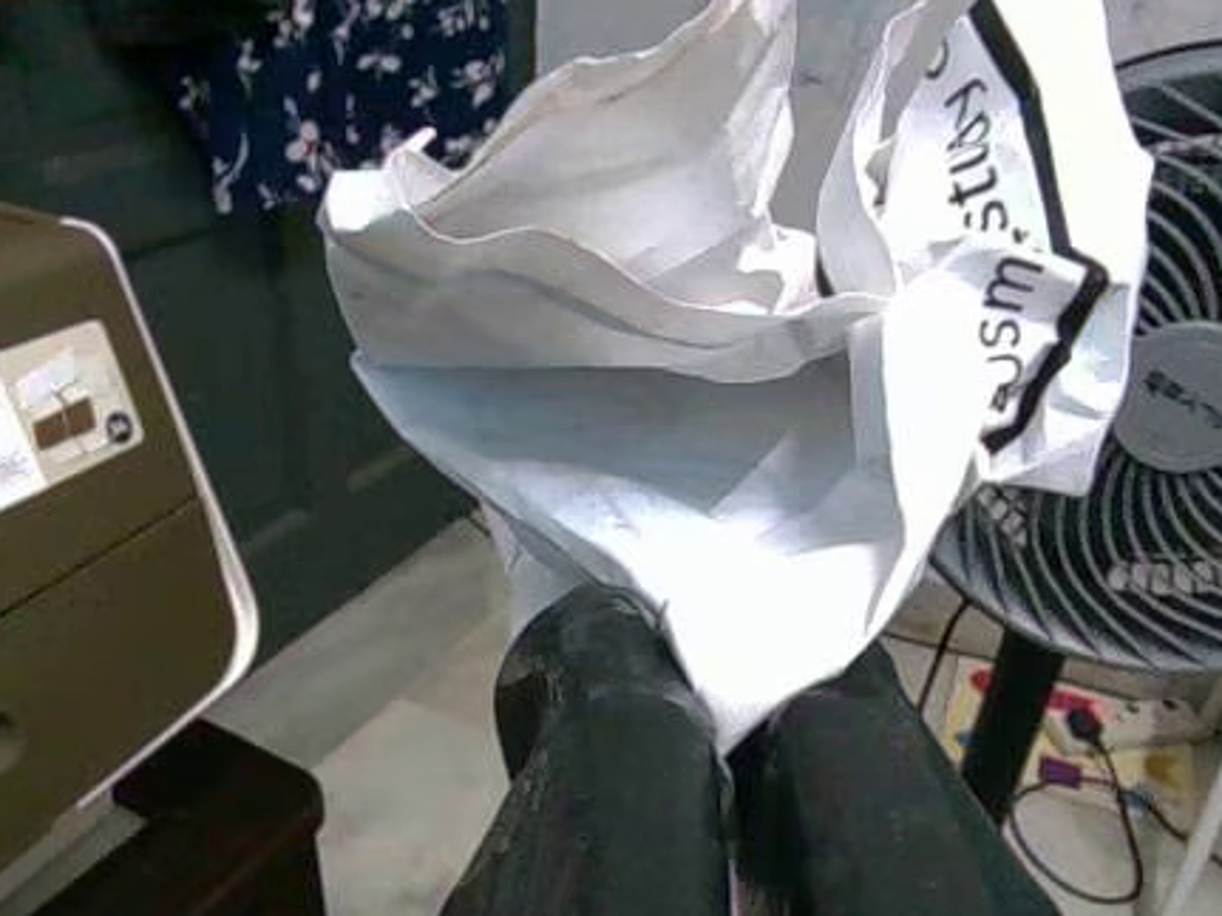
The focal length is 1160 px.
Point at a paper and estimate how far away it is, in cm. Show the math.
Pixel: (696, 426)
Edge pixels: (479, 495), (1118, 106)
Span in the image = √((1118 − 479)² + (495 − 106)²) = 748 px
Real span ≈ 7.3 cm
Distance = focal length × real span / span in the image = 1160 × 7.3 / 748 = 11.3 cm
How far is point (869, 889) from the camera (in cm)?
6.2
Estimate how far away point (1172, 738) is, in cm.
126.8
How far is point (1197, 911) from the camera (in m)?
1.092
